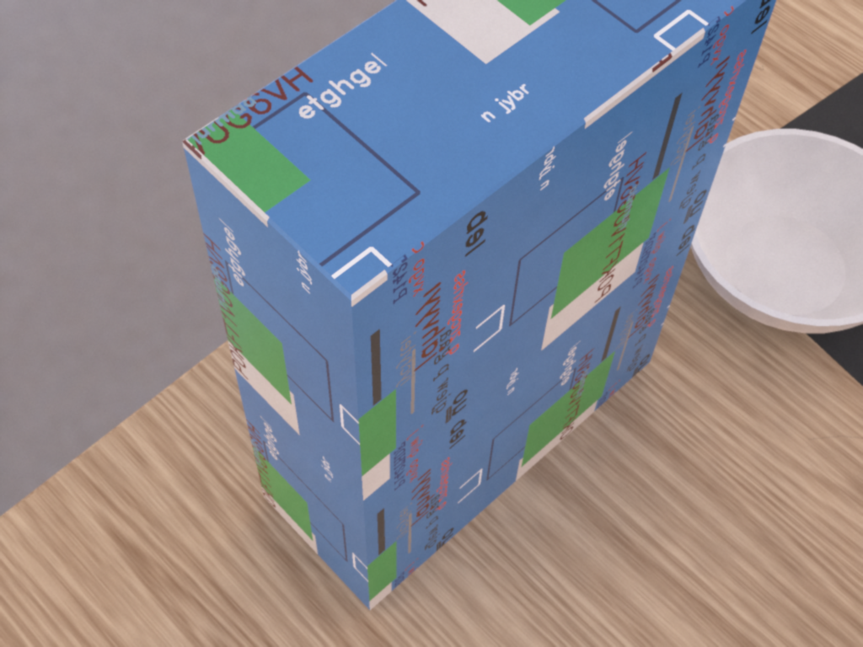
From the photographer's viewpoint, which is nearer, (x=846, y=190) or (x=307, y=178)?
(x=307, y=178)

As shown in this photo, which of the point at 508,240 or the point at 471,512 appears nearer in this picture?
the point at 508,240

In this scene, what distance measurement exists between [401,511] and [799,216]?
24.5 centimetres

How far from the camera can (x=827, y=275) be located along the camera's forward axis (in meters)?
0.535

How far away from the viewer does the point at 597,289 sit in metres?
0.400

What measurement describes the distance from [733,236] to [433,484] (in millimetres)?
205

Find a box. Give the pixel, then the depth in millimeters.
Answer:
[457,248], 299 millimeters

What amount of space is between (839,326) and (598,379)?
9.7cm

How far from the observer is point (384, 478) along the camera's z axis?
14.68 inches

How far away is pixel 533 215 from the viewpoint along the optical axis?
32.0 cm

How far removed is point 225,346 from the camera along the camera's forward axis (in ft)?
1.691

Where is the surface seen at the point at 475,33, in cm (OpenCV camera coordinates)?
(1.1, -7.3, 31.8)

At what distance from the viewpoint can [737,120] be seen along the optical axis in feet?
1.913

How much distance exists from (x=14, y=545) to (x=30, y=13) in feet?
1.299

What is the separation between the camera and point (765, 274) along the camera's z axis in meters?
0.535

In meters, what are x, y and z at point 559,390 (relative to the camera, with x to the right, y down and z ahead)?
(0.045, 0.024, 0.446)

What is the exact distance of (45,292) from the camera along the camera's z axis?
0.939 metres

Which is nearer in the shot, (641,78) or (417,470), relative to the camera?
(641,78)
